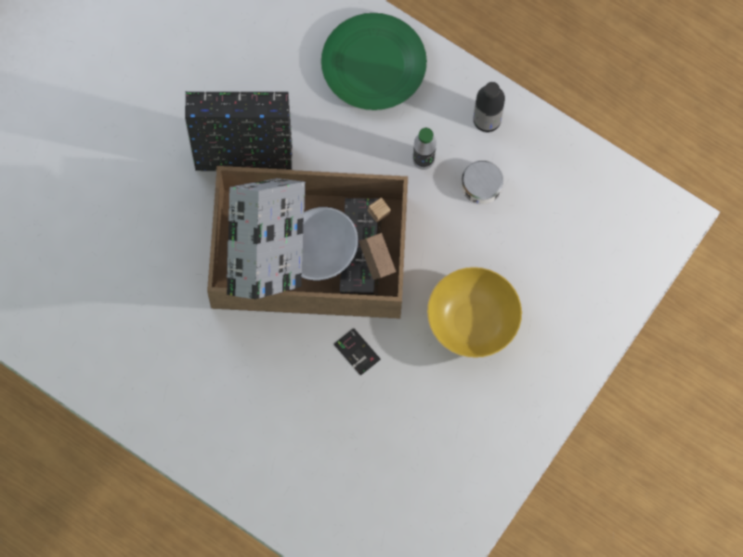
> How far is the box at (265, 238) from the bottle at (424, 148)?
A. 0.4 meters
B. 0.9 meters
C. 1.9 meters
A
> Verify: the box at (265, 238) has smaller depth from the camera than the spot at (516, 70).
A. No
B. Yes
B
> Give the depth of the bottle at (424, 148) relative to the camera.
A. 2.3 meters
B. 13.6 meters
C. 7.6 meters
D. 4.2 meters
D
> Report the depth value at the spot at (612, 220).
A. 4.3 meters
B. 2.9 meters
A
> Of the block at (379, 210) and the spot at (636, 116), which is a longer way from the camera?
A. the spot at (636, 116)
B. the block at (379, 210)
A
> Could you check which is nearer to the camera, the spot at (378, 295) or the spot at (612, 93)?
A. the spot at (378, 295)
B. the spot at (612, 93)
A
